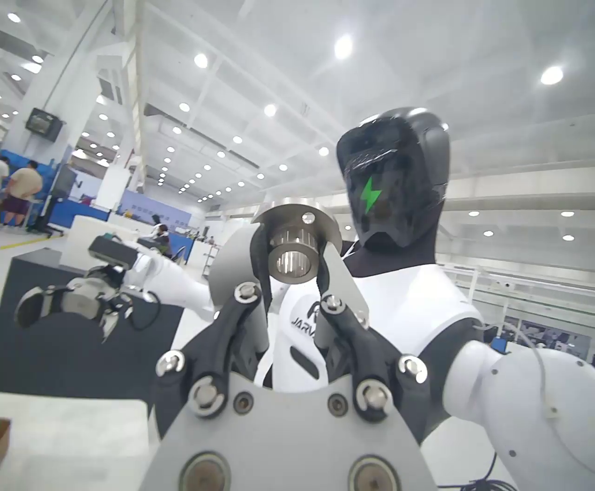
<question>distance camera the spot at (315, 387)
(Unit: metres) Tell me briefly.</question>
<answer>About 0.30m.</answer>
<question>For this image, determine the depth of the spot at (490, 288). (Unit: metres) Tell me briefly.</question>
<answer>6.70m.</answer>
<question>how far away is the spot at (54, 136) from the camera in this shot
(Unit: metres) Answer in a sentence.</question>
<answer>It's 4.09m away.</answer>
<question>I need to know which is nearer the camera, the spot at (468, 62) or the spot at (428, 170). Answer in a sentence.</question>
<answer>The spot at (428, 170) is nearer the lens.</answer>
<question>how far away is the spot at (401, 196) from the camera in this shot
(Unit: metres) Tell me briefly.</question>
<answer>Around 0.34m.</answer>
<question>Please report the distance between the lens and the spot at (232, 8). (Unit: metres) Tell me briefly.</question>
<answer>Depth: 3.65m.</answer>
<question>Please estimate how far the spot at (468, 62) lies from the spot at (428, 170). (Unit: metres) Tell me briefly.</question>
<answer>Straight line: 5.24m.</answer>
